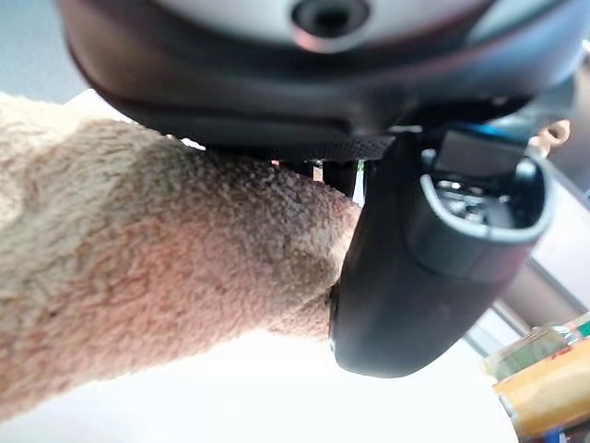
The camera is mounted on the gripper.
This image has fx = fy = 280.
3D distance between the spot at pixel column 331, row 215 and the spot at pixel column 42, row 412	119 mm
farther object (the spot at pixel column 478, row 144 | the spot at pixel column 232, row 255)	the spot at pixel column 232, row 255
the spot at pixel column 331, row 215 camera range	86 mm
the spot at pixel column 89, row 158 observed depth	57 mm
the spot at pixel column 57, row 273 z-depth	50 mm
the spot at pixel column 42, row 412 vs the spot at pixel column 383, row 259 farther	the spot at pixel column 42, row 412
the spot at pixel column 383, row 259 ↔ the spot at pixel column 478, row 144 distance	27 mm
the spot at pixel column 89, row 158 / the spot at pixel column 232, row 255 distance	35 mm
